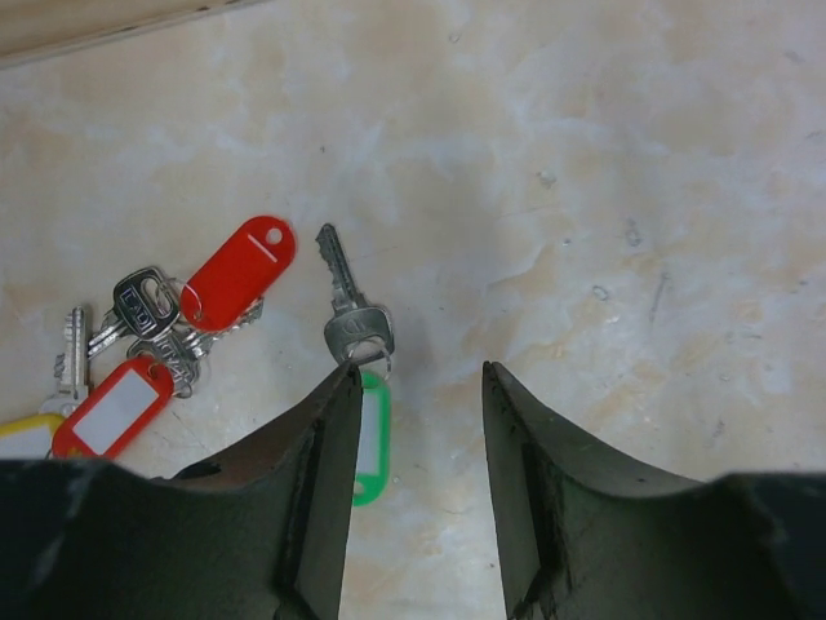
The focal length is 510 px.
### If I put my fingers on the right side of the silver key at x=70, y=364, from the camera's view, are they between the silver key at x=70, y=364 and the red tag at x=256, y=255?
yes

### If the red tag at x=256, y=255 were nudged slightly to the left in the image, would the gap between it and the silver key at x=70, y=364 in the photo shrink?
yes

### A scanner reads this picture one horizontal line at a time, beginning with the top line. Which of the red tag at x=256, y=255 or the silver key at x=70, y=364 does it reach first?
the red tag

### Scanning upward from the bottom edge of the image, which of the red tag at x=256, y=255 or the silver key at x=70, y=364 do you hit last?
the red tag

